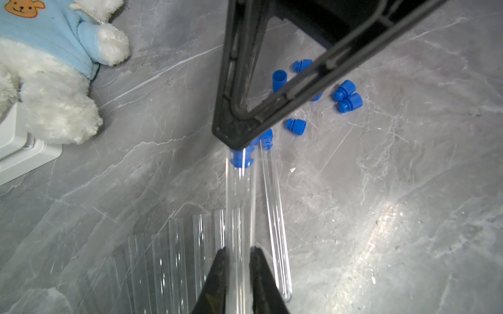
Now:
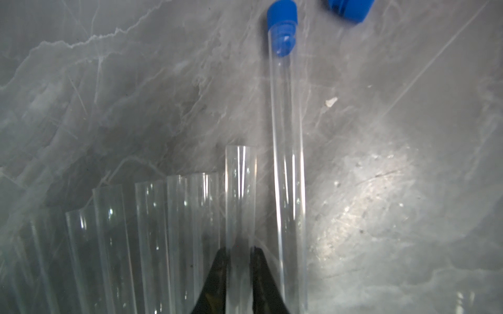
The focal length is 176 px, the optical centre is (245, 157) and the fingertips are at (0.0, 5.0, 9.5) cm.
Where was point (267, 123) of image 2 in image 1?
[261, 181]
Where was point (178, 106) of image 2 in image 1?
[215, 174]
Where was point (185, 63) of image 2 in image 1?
[219, 152]
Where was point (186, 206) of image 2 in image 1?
[220, 228]
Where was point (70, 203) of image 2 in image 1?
[148, 231]
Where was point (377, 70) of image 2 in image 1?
[312, 154]
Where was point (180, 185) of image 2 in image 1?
[217, 216]
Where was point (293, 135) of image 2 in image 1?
[275, 187]
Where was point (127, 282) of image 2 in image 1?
[184, 280]
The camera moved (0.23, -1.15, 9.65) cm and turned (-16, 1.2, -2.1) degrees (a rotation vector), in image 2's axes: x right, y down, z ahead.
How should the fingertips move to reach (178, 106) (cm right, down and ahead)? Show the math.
Same point in image 1: (215, 174)
Lens distortion: small
With the camera's turn undone = (215, 174) rotated by (16, -1.2, 2.1) degrees = (211, 123)
Parallax in x = 211 - 178 = 33 px
Pixels from centre = 211 - 245 = -34 px
Depth = (focal length * move right - pixels from centre * move ahead) / parallax = (176 * 0.23 - (-34) * 9.65) / 33 = (40.48 - (-328.1)) / 33 = 368.58 / 33 = 11.2 cm
Right of the camera ~ -4.3 cm
Down from the camera ~ -3.0 cm
From the fingertips = (right, down, depth) - fingertips = (-4.3, -3.0, 11.2) - (0.0, 5.0, 9.5) = (-4.3, -8.0, 1.7) cm
Would the fingertips close on that exact spot? no
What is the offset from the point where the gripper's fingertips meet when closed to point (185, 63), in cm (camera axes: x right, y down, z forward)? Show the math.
Same point in image 1: (219, 152)
Lens distortion: small, but non-square pixels can throw off triangulation
Depth ~ 10.9 cm
Right of the camera ~ -3.8 cm
Down from the camera ~ -5.4 cm
From the fingertips = (right, down, depth) - fingertips = (-3.8, -5.4, 10.9) - (0.0, 5.0, 9.5) = (-3.8, -10.4, 1.4) cm
Would the fingertips close on that exact spot? no
